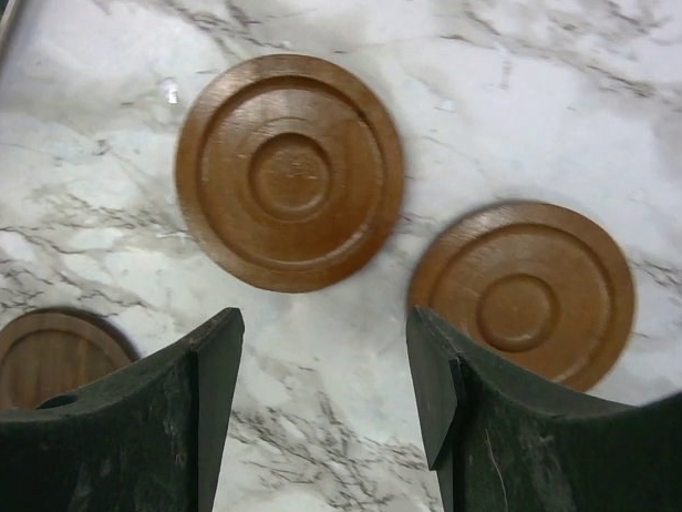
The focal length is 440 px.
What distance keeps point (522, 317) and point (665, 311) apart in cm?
7.6

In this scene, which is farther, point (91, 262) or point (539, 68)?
point (91, 262)

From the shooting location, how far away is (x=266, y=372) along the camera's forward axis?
0.775 feet

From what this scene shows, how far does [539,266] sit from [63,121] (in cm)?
24.3

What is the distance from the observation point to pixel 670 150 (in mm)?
202

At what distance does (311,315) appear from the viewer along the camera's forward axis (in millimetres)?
228

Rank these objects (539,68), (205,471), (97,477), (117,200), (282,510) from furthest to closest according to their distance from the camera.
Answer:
(282,510), (117,200), (539,68), (205,471), (97,477)

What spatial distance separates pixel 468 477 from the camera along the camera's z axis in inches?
3.21

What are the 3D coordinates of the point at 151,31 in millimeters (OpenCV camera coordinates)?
(-89, -105, 204)

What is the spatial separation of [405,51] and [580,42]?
7.9 cm

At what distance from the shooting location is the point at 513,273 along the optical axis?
0.686 feet

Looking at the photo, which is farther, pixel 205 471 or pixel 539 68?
pixel 539 68

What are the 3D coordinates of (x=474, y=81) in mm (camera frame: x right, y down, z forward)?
(62, -80, 201)

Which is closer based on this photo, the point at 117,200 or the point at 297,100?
the point at 297,100

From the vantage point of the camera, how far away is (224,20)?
20.1cm

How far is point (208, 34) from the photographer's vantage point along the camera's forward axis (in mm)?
203

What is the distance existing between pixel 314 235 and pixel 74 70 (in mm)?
140

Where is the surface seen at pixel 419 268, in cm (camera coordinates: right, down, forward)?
(3.8, 0.6, 21.1)

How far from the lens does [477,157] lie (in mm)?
208

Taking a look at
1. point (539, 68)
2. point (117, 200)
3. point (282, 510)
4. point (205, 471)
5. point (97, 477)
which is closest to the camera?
point (97, 477)

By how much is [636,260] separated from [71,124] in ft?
0.943

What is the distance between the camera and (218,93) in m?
0.198

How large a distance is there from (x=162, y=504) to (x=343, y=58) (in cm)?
18.7
